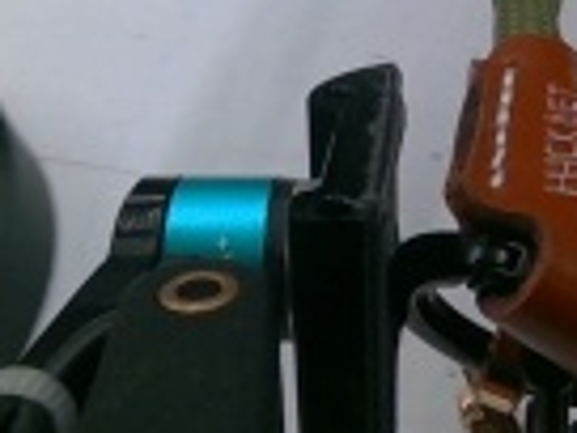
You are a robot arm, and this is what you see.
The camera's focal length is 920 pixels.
Tell me the distance from the camera to the orange key fob seen at 553,210.
85 millimeters
Camera-to-spot at 159,341 range?
66 millimeters
depth from camera for the spot at 150,142
310 millimeters
How far away does the spot at 235,337 sit from the point where this was shot?
66 millimeters
